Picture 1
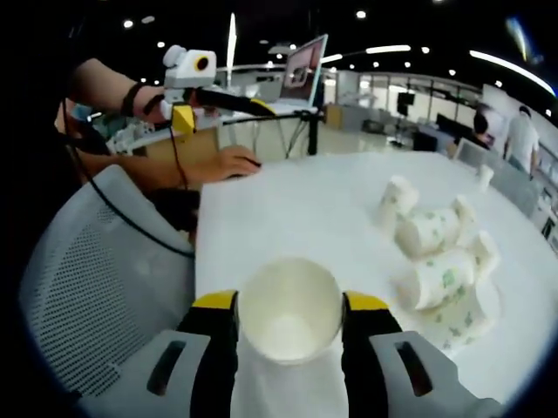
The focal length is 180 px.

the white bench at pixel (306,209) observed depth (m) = 0.3
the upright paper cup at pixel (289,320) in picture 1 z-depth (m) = 0.1
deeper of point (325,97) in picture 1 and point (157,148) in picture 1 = point (325,97) in picture 1
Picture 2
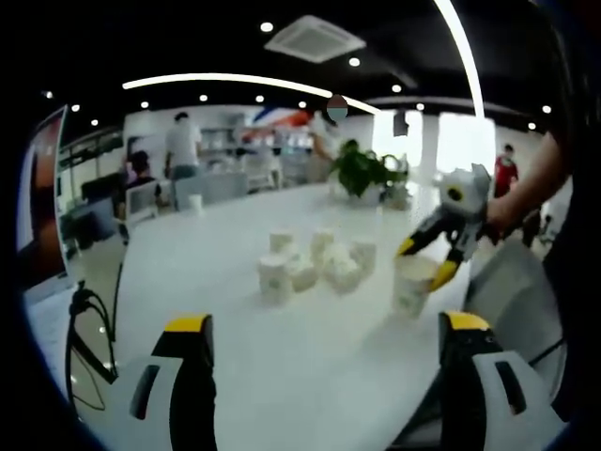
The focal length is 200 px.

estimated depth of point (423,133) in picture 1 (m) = 3.1
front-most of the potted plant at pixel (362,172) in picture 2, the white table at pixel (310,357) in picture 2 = white table
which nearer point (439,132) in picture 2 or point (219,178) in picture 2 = point (219,178) in picture 2
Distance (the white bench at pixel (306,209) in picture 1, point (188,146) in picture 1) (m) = 1.7
